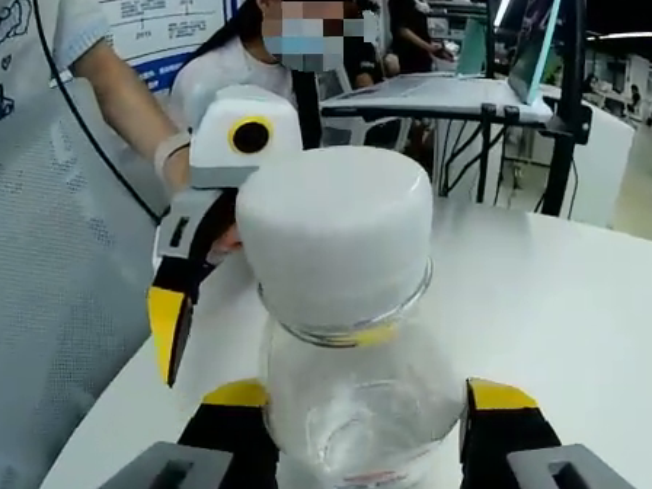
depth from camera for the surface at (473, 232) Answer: 32.7 centimeters.
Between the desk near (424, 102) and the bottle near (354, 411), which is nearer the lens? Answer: The bottle.
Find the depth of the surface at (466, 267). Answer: 28.1 centimeters.
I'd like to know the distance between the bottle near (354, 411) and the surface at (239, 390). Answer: 4.2 centimeters.
